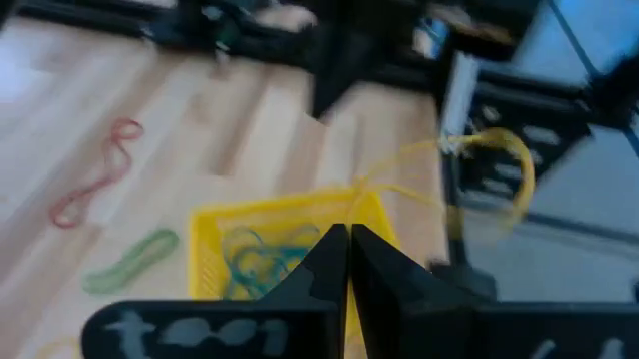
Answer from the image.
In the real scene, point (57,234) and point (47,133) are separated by 137 mm, point to point.
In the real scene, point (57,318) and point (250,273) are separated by 145 mm, point to point.
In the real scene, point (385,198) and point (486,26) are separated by 207 mm, point to point.
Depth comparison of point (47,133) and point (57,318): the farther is point (47,133).
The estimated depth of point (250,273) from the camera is 276 mm.
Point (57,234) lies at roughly 285 mm from the camera.
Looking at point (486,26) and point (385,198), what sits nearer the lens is point (486,26).
